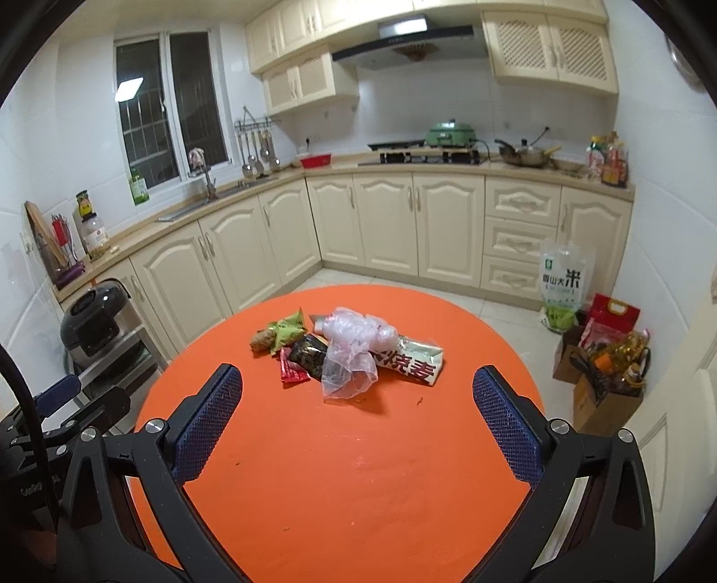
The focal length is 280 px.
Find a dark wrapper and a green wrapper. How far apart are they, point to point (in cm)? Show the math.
Dark wrapper: at (309, 354), depth ≈ 36.3 cm
Green wrapper: at (287, 332), depth ≈ 40.8 cm
Offset across the image ≈ 4.8 cm
Depth offset = 40.8 − 36.3 = 4.5 cm
Straight-line distance = √(offset across the image² + depth offset²) = √(4.8² + 4.5²) = 6.6 cm
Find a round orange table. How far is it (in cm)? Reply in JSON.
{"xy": [359, 471], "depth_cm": 23.3}
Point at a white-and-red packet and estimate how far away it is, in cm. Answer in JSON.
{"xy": [415, 361], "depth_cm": 33.5}
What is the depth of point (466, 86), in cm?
137.8
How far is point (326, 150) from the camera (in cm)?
221.0
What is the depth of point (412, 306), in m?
0.460
